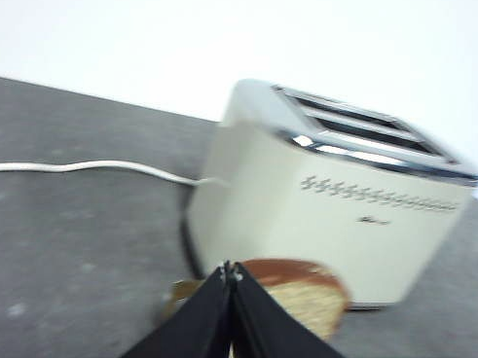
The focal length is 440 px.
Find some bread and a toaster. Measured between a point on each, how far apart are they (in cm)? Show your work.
Bread: at (301, 296), depth ≈ 24.5 cm
Toaster: at (340, 207), depth ≈ 36.9 cm
Gap across the image ≈ 6.8 cm
Depth gap = 36.9 − 24.5 = 12.4 cm
Total distance = √(gap across the image² + depth gap²) = √(6.8² + 12.4²) = 14.1 cm
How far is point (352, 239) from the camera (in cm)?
39.3
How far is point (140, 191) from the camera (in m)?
0.537
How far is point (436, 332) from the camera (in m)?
0.494
